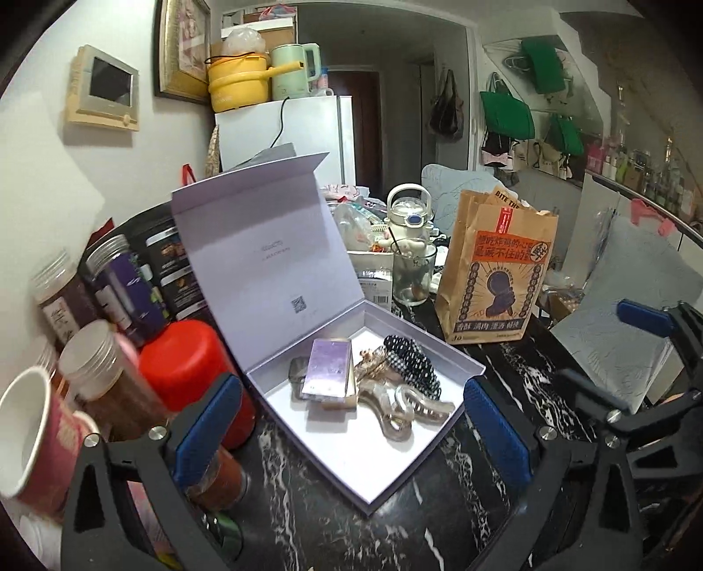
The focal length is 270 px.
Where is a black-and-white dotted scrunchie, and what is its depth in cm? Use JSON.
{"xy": [406, 357], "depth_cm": 34.5}
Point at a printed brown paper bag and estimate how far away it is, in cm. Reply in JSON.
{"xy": [499, 254], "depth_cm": 33.1}
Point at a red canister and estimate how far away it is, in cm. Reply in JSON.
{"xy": [186, 357], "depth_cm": 22.1}
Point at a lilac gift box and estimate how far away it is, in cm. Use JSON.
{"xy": [262, 240], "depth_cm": 34.2}
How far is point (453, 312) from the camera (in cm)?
39.3
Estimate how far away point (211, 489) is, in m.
0.186
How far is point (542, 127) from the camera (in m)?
1.527
